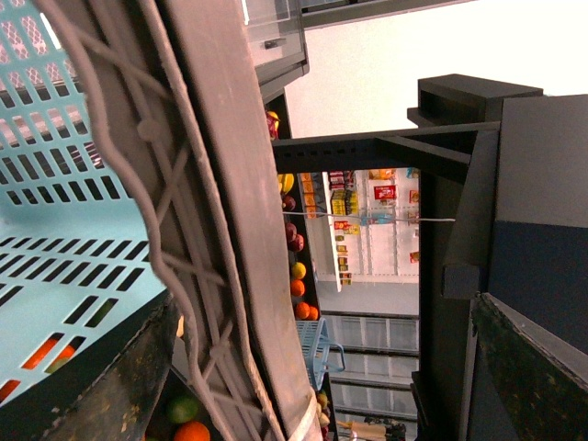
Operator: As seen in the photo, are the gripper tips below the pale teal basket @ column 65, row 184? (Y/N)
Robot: Y
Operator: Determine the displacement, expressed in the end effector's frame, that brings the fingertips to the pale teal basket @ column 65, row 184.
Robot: left 19.3 cm; down 5.0 cm; forward 19.3 cm
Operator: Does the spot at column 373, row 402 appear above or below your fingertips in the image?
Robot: below
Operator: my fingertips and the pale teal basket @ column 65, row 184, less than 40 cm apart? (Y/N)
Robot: Y
